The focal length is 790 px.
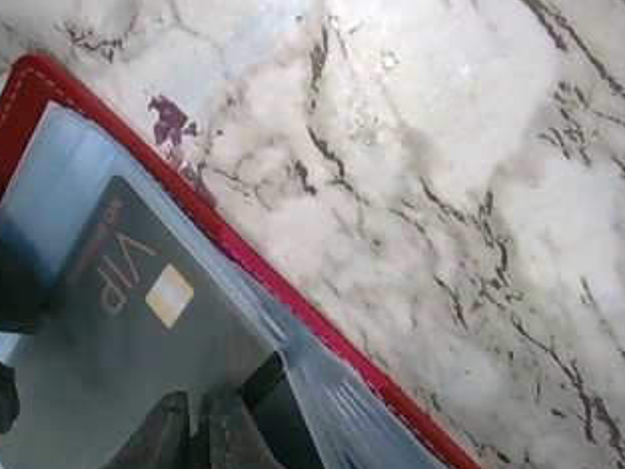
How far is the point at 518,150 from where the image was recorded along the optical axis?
12.9 centimetres

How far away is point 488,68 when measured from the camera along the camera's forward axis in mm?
129

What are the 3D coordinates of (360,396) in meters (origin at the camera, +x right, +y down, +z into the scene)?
(0.009, 0.030, 0.146)

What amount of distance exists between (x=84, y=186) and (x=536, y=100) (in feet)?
0.301

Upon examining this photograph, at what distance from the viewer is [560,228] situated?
0.129m

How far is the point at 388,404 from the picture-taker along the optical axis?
5.77 inches

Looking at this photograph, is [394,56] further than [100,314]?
No

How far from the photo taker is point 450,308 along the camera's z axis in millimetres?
139

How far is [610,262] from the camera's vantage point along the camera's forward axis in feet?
0.415

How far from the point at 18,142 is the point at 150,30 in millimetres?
43

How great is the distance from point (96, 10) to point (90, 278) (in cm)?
5.5

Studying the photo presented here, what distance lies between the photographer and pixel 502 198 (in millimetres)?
132

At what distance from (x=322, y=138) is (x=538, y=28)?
0.040m

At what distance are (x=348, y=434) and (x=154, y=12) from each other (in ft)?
0.291

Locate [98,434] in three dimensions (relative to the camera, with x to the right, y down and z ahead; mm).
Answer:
(-49, 45, 171)

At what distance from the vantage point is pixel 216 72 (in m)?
0.150

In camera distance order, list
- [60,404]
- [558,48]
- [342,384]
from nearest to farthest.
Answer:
[558,48] < [342,384] < [60,404]

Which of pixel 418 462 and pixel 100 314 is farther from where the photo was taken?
pixel 100 314

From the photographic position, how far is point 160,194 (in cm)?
15.9

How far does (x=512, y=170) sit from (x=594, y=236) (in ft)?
0.053

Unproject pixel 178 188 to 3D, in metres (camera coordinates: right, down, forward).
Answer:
(-0.027, -0.009, 0.158)

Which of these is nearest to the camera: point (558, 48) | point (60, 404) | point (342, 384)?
point (558, 48)
